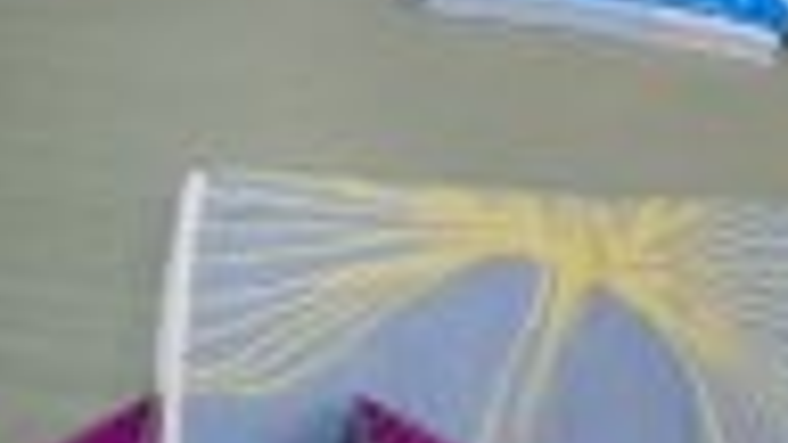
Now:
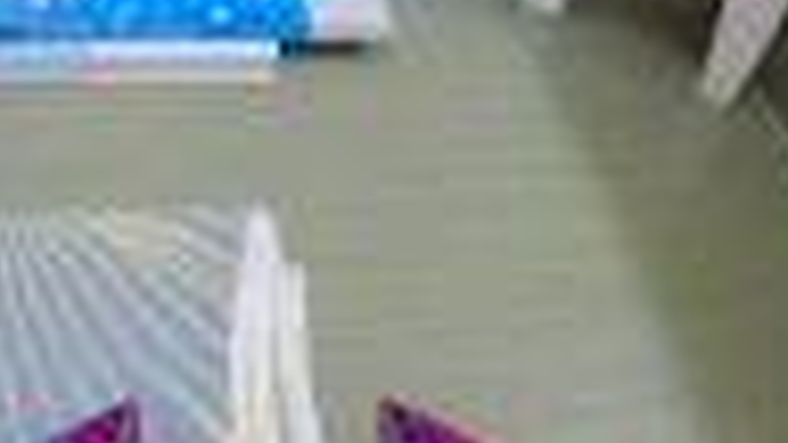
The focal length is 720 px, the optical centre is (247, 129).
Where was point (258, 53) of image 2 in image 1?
[766, 39]
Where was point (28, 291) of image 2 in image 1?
[750, 238]
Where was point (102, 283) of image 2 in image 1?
out of view
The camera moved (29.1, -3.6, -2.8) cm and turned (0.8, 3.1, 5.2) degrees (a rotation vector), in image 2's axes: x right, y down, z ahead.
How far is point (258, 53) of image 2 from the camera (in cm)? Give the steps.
Same point in image 1: (766, 39)
Lens distortion: too large to triangulate
Depth by eye ≈ 40.3 cm
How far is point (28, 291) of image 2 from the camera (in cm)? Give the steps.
Same point in image 1: (750, 238)
Lens distortion: too large to triangulate
Depth by eye ≈ 28.2 cm
